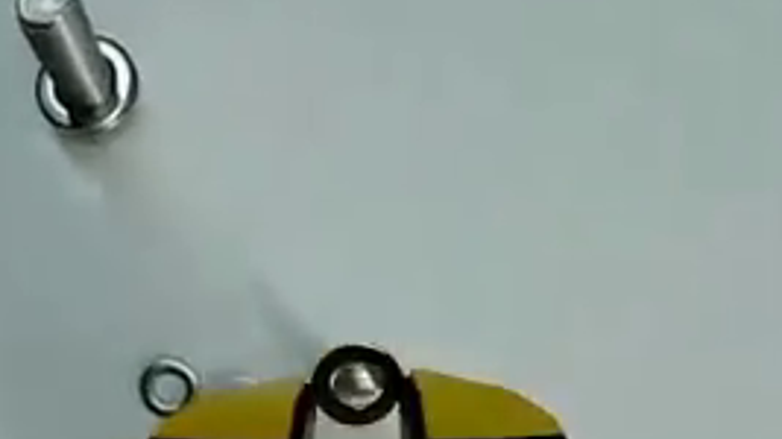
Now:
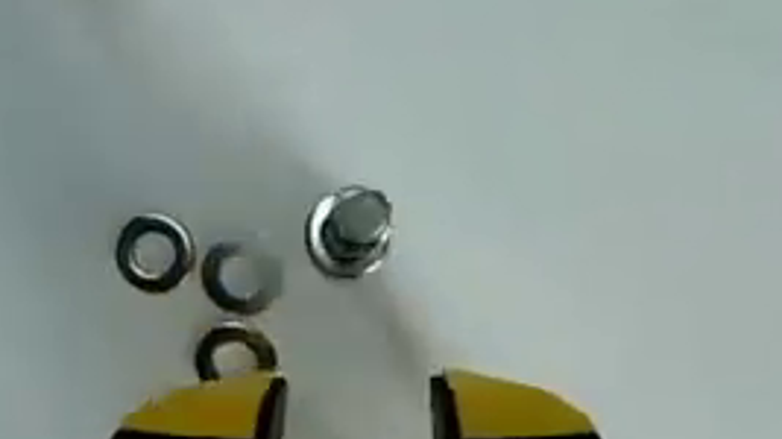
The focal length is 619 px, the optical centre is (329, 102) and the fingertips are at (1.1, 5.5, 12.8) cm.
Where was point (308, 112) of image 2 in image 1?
[295, 283]
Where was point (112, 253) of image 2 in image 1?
[136, 387]
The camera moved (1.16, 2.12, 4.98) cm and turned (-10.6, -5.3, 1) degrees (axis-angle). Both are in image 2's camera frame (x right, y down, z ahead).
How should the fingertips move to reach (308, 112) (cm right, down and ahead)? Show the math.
Same point in image 1: (295, 283)
Lens distortion: too large to triangulate
Depth by eye ≈ 15.7 cm
Right of the camera = (x - centre x) · depth / focal length = (308 - 329) · 15.7 / 619 = -0.5 cm
Down from the camera = (y - centre y) · depth / focal length = (112 - 102) · 15.7 / 619 = 0.3 cm
From the fingertips = (right, down, depth) - fingertips = (-0.5, 0.3, 15.7) - (1.1, 5.5, 12.8) = (-1.6, -5.2, 2.9) cm
Between the fingers? no
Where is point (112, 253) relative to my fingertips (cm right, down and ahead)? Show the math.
Same point in image 1: (136, 387)
Lens distortion: too large to triangulate
Depth by eye ≈ 14.7 cm
Right of the camera ≈ -5.5 cm
Down from the camera ≈ 3.8 cm
From the fingertips = (right, down, depth) - fingertips = (-5.5, 3.8, 14.7) - (1.1, 5.5, 12.8) = (-6.6, -1.7, 1.9) cm
Between the fingers? no
